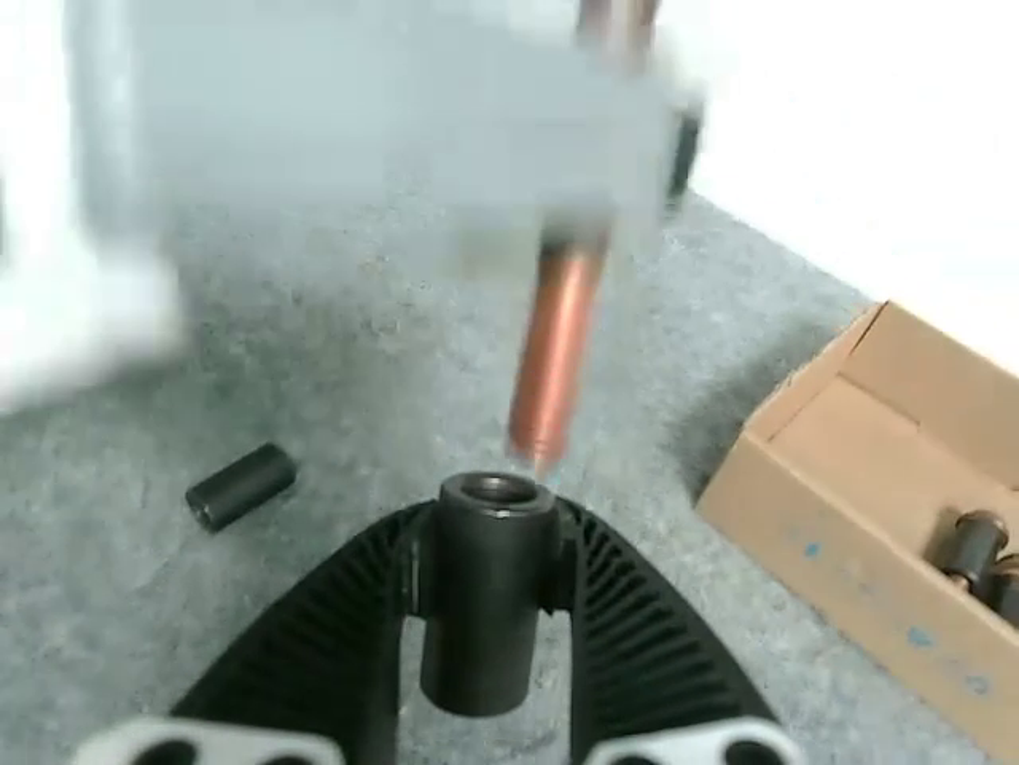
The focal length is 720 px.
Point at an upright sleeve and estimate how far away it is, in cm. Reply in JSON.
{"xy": [486, 606], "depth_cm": 11.6}
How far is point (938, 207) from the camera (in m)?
0.410
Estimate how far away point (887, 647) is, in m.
0.261
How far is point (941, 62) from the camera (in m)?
0.381
